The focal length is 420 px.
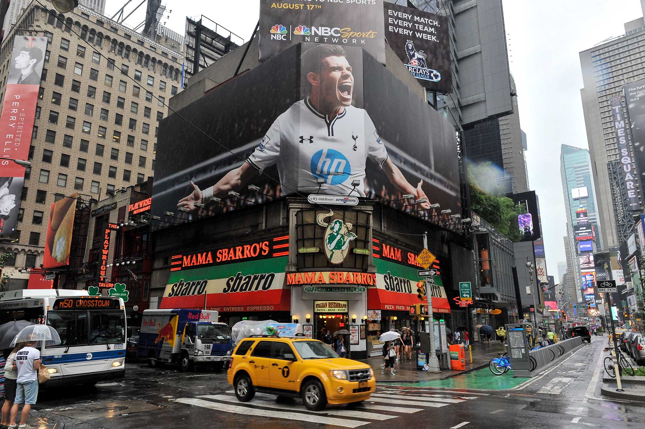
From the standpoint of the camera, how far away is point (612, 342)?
41.8 m

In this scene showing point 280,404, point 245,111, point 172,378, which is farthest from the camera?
point 245,111

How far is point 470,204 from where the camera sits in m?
45.2

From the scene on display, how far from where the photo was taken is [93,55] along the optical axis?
67.9m

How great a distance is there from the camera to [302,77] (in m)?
29.0

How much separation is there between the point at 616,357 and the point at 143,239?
39.7m

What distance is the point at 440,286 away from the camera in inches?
1404

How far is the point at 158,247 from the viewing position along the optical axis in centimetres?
3997

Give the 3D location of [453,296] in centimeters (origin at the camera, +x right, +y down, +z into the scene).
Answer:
(1199, 749, 3900)

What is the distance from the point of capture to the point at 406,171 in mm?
32188

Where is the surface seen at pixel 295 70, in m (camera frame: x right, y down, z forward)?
(-1.83, -9.89, 29.27)

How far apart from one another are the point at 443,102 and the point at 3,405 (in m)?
56.2

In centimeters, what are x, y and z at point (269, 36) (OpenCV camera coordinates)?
(-410, -1371, 3278)

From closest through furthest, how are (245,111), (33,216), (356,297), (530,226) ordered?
(356,297)
(245,111)
(33,216)
(530,226)

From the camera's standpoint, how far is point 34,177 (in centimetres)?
5838

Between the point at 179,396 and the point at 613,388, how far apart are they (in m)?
13.9

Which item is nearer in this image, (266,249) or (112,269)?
(266,249)

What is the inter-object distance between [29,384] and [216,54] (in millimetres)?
61495

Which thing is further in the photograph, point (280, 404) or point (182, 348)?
point (182, 348)

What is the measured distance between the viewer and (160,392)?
14078 mm

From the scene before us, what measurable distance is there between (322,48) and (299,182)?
394 inches

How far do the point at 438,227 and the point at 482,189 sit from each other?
121 feet

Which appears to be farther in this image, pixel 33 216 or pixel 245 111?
pixel 33 216
